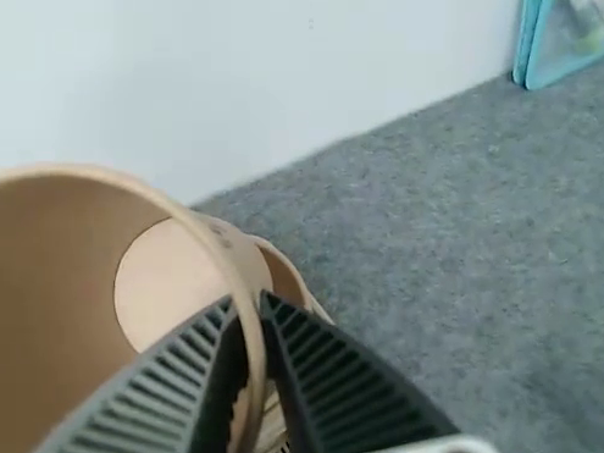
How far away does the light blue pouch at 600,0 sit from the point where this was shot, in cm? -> Depth: 44.0 cm.
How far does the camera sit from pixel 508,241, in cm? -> Around 38.3 cm.
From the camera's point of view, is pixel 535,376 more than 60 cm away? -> nope
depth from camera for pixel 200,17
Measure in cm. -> It's 34.6 cm away.
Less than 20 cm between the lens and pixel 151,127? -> nope
